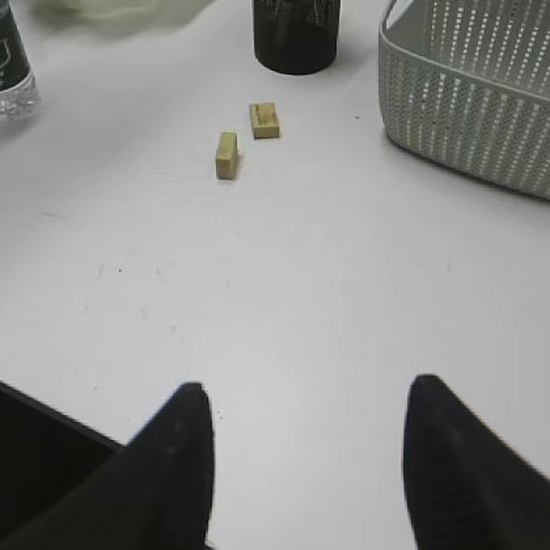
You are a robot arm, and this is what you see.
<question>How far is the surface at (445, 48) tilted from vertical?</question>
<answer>10 deg</answer>
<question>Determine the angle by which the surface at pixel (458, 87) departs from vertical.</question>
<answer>3 deg</answer>
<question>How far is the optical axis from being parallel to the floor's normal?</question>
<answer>40 deg</answer>
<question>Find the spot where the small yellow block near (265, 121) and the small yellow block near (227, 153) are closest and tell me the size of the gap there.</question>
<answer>2.6 centimetres</answer>
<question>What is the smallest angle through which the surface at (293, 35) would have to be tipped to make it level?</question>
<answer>86 deg</answer>
